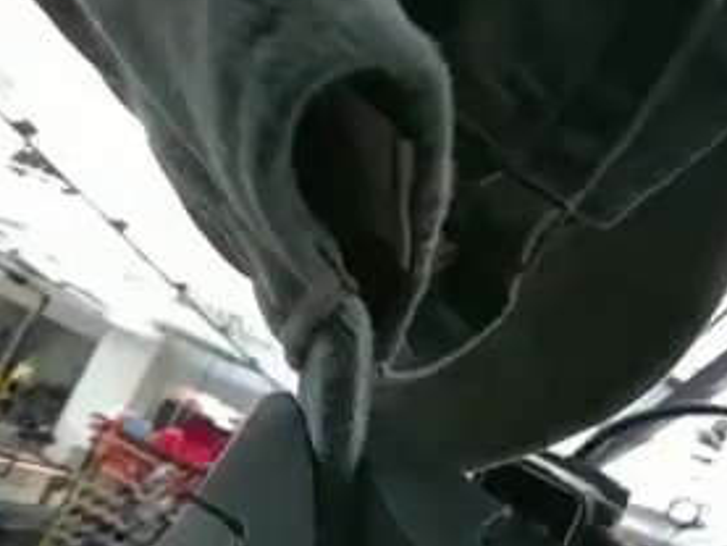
Camera-to-pixel (240, 507) range? Reply in plain English.
The z-distance from the camera to pixel (240, 507) is 7 cm.
Depth check: which is nearer the camera, pixel (489, 500) or pixel (103, 355)? Reply in plain English.
Of the two, pixel (489, 500) and pixel (103, 355), the one nearest the camera is pixel (489, 500).
Is the separation between pixel (255, 59) and the camera under 20 cm? Yes or no?
Yes
How much distance separates the camera from pixel (111, 523)? Reply in plain English.
Relative to the camera, pixel (111, 523) sits at a depth of 478 cm.
Work out how far pixel (87, 318) is from the camera's viewpoint. Reply in plain English.
The camera is separated from pixel (87, 318) by 494 cm.
